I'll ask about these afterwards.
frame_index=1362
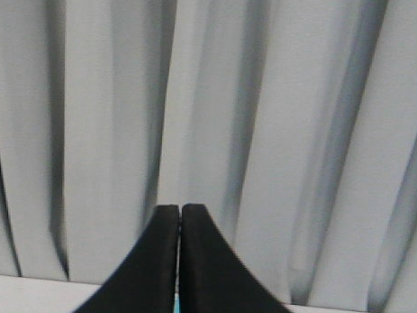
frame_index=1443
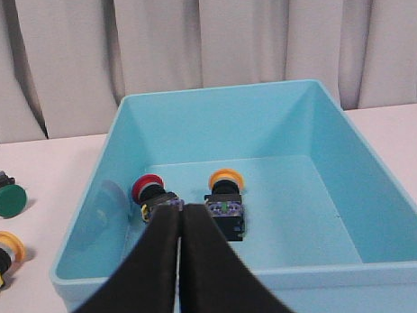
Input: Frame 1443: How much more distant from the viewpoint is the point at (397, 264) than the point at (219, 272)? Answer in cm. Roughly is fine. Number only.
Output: 19
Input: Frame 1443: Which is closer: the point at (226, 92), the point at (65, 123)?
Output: point at (226, 92)
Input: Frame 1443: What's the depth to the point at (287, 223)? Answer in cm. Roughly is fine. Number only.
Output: 47
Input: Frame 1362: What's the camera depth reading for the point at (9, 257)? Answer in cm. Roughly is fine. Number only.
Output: 69
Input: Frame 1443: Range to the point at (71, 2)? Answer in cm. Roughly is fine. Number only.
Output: 56
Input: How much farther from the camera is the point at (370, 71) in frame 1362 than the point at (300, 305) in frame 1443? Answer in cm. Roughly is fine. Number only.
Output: 22
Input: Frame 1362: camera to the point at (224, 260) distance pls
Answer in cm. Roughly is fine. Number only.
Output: 9
